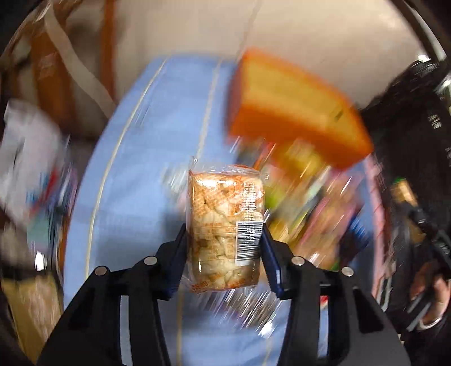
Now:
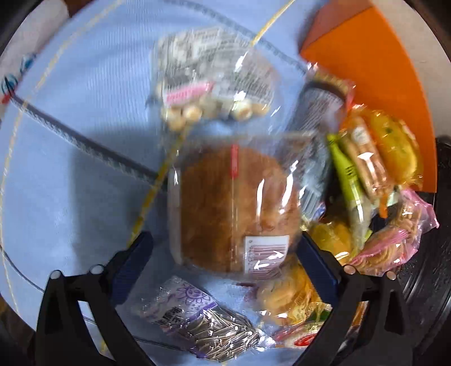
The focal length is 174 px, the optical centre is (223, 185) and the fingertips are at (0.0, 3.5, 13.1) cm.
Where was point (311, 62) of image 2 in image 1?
[237, 137]
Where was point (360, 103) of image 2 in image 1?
[273, 144]
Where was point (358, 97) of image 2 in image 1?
[271, 139]
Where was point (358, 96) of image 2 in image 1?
[271, 139]
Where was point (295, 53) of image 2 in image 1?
[224, 140]
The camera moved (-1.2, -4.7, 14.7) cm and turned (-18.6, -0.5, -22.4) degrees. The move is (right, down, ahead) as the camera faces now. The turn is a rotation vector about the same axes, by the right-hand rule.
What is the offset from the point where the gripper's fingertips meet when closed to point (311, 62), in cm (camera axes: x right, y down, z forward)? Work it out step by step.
Match in image 1: (237, 137)
Lens distortion: too large to triangulate
Depth by eye ≈ 13.8 cm
Right of the camera ≈ 9.7 cm
Down from the camera ≈ -13.7 cm
Offset = (right, down, depth) - fingertips = (9.7, -13.7, 13.8) - (0.0, 3.5, 13.1) = (9.7, -17.2, 0.7) cm
Between the fingers? no
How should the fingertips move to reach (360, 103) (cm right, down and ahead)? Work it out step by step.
Match in image 1: (273, 144)
Lens distortion: too large to triangulate
Depth by eye ≈ 14.2 cm
Right of the camera ≈ 16.4 cm
Down from the camera ≈ -9.9 cm
Offset = (right, down, depth) - fingertips = (16.4, -9.9, 14.2) - (0.0, 3.5, 13.1) = (16.4, -13.4, 1.1) cm
Between the fingers? no
